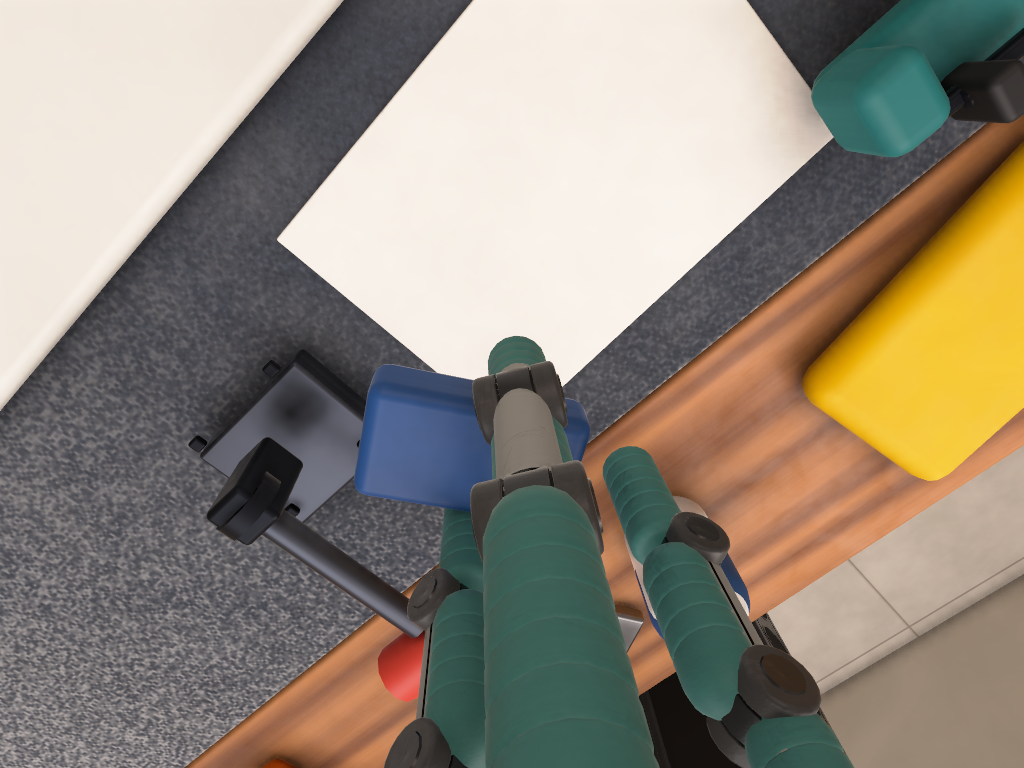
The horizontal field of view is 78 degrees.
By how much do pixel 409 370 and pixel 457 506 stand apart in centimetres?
4.0

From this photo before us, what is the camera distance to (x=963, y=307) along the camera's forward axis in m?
0.39

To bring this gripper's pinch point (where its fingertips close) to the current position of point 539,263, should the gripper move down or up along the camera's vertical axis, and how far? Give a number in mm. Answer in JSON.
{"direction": "up", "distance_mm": 100}

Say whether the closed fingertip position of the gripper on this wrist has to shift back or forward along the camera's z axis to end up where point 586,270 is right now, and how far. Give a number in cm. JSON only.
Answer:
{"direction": "forward", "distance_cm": 22.4}

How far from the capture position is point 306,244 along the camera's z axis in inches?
15.03

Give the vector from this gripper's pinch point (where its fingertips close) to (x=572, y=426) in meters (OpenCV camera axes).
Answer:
(0.007, -0.013, -0.009)

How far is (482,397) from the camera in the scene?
0.13 m

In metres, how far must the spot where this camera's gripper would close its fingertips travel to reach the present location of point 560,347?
0.25

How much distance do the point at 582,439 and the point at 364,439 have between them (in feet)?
0.19

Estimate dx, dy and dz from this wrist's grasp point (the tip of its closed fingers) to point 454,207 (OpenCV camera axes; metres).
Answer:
(-0.043, -0.130, 0.203)

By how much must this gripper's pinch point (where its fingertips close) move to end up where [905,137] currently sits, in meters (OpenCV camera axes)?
(0.174, -0.138, 0.116)

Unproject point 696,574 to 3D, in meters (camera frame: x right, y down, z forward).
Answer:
(0.040, 0.042, 0.138)

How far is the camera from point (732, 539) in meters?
0.50

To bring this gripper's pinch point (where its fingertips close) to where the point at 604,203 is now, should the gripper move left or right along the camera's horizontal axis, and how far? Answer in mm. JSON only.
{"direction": "right", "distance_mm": 48}

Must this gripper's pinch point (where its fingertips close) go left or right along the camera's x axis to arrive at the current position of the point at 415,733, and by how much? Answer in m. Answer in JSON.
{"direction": "left", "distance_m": 0.027}

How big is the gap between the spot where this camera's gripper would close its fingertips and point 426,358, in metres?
0.26

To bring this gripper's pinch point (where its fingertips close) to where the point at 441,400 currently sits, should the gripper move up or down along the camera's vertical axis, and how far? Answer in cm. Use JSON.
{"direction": "up", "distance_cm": 2.0}

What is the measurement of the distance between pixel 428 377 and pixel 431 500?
3.4 cm

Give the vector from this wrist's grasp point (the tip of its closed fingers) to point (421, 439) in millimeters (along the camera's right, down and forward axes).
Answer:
(-32, -10, -11)

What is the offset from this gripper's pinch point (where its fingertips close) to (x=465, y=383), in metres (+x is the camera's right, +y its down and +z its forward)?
(-0.021, -0.024, -0.004)
